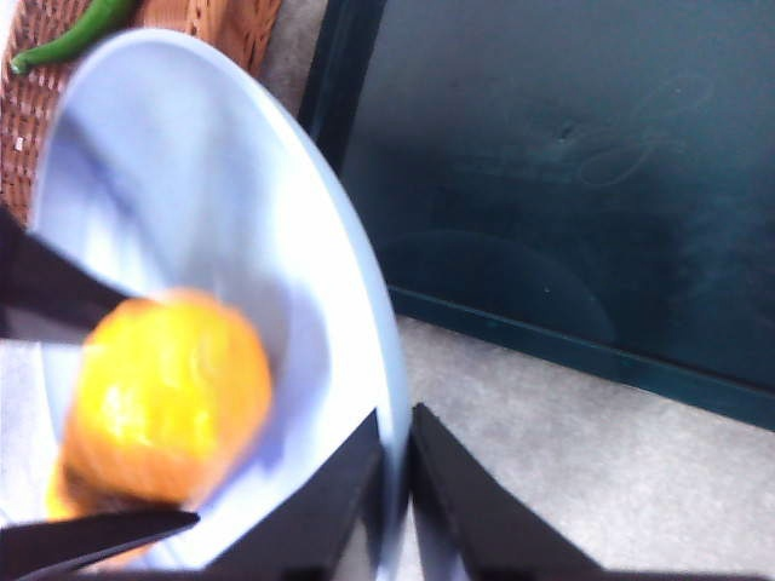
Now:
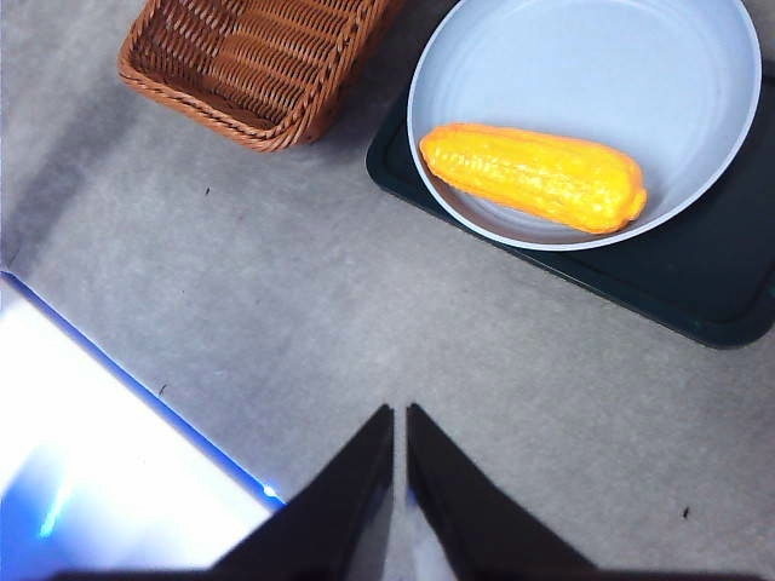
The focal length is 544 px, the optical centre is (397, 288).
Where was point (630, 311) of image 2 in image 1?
[714, 413]
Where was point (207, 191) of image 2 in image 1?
hidden
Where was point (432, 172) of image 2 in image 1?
hidden
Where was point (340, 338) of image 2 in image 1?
hidden
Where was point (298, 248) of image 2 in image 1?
hidden
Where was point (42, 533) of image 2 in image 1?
out of view
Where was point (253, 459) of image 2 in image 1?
out of view
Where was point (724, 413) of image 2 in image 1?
out of view
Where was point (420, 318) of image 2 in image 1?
hidden
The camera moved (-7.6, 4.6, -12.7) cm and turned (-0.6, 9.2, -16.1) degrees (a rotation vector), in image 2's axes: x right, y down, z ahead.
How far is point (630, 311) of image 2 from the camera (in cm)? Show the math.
Match in image 1: (714, 413)
Lens distortion: small
With the camera's turn undone = (714, 413) rotated by (0.6, -9.2, 16.1) degrees = (565, 464)
Parallax in y = 464 - 311 = 153 px
Pixels from centre = 464 - 288 = 176 px
Depth = (focal length * move down - pixels from centre * move ahead) / parallax = (544 * 4.6 - 176 * (-12.7)) / 153 = (2502.4 - (-2235.2)) / 153 = 4737.6 / 153 = 31.0 cm
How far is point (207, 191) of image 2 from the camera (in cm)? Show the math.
Match in image 1: hidden, so can't triangulate
Depth: about 44.3 cm
